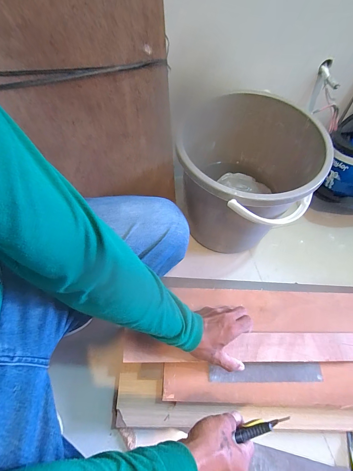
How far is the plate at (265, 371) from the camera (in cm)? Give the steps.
Opposite edges: (208, 372), (321, 372)
Actual size ≈ 22.0 cm
Size in pixels = 321 - 208 = 113 px
Focal length ≈ 250 px
Distance from the camera = focal length * actual size / size in pixels = 250 * 22.0 / 113 = 48.7 cm
